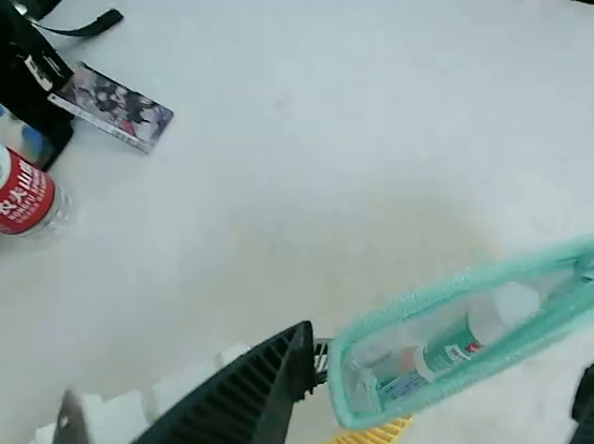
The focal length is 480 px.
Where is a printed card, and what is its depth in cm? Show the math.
Pixel: (112, 104)
Edges: (68, 83), (161, 134)
Apparent size = √((161 - 68)² + (134 - 83)²) = 106 px
True size ≈ 9.9 cm
Distance = focal length × true size / apparent size = 480 × 9.9 / 106 = 44.8 cm
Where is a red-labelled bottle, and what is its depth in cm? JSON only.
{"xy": [16, 197], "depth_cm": 38.6}
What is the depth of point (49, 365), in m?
0.39
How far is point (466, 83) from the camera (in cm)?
40.3
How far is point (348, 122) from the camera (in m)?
0.41
